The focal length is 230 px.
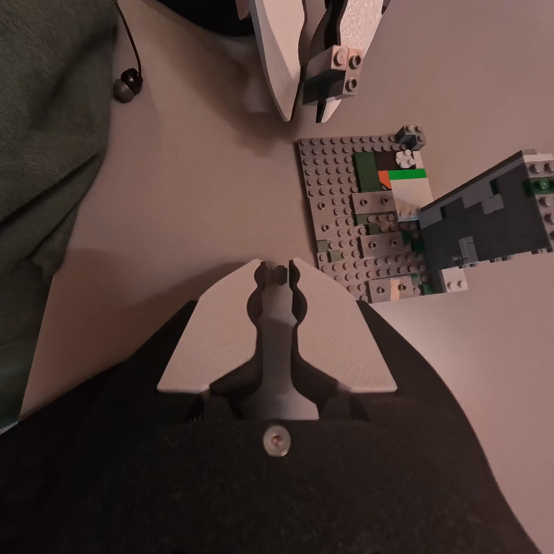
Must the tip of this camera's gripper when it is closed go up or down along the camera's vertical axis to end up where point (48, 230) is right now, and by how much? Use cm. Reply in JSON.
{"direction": "up", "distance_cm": 1.8}

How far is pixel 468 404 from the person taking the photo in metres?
0.163

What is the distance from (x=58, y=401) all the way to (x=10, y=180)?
0.368 feet

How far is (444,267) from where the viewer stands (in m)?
0.156

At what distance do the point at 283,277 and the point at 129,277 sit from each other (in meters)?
0.101

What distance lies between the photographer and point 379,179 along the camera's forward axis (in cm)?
17.6

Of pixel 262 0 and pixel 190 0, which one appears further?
pixel 190 0

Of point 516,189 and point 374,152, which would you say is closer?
point 516,189

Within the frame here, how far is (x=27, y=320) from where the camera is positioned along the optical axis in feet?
0.462

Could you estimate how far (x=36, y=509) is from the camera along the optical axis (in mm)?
111

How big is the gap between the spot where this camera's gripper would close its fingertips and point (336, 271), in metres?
0.047

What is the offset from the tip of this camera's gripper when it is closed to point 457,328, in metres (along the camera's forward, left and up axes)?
(0.027, -0.133, -0.046)

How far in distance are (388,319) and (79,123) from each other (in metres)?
0.231

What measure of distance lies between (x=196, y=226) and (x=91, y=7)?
13.1 cm

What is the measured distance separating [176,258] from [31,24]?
12.2 centimetres

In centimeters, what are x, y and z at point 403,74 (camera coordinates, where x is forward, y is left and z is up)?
(19.9, -10.8, 17.3)

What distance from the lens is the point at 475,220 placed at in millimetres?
132

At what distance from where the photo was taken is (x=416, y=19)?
209 mm

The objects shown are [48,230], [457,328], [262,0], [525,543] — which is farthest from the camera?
[457,328]

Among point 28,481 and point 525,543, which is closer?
point 525,543

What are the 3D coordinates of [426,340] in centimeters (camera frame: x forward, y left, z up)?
(16.7, -10.8, -4.6)

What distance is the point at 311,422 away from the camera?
53 mm

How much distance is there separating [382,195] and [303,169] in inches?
2.43

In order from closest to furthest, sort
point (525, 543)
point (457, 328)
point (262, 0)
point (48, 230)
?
point (525, 543) < point (262, 0) < point (48, 230) < point (457, 328)

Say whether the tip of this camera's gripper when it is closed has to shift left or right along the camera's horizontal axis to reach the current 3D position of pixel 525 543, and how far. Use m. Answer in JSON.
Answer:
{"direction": "right", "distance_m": 0.043}

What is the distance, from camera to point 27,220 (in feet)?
0.396

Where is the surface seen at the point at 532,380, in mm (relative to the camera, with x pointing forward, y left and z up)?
(171, -188, -76)
